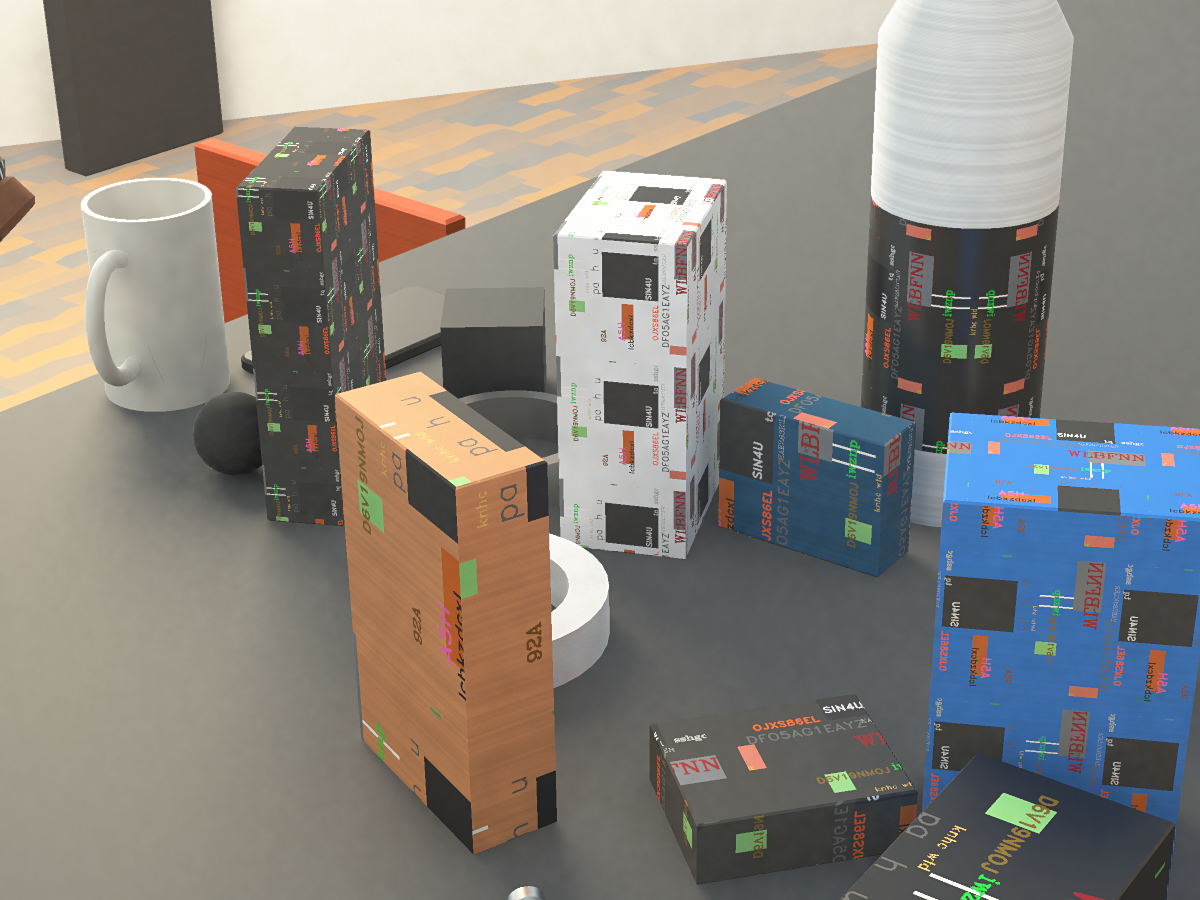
### Could you tell me how far apart the box seen at (816, 475) and the ball seen at (229, 434) really are, in millimeters?
299

### Can you tell how far the box seen at (816, 475) is from the camera, in millimeters?
981

### please estimate depth for the ball seen at (229, 434)
[millimeters]
1059

### Does the surface at (493, 874) sit beyond the 470 millimeters mark from the camera? True or false?
true

